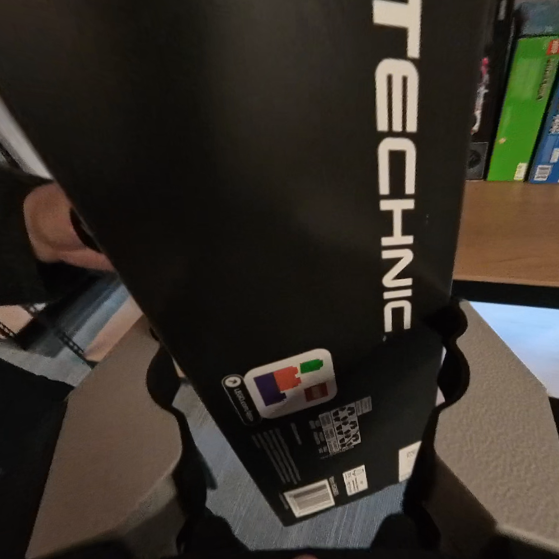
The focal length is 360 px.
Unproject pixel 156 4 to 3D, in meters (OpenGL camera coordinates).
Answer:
(-0.017, 0.039, -0.061)

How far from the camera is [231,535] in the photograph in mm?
54

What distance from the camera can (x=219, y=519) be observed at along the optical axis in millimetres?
57

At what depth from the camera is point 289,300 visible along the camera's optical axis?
0.097 metres

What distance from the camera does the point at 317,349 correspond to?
0.110m

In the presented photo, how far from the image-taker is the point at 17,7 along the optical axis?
5.9cm

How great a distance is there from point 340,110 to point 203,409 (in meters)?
1.423

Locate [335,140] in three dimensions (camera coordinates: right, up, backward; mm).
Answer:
(12, 27, -77)

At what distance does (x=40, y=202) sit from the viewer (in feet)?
0.893

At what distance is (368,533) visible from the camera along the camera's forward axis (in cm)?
89.6

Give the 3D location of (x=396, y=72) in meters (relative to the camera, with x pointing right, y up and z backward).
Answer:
(0.023, 0.038, -0.073)

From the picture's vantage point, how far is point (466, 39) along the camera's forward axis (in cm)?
7.3

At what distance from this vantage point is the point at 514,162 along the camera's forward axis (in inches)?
30.03
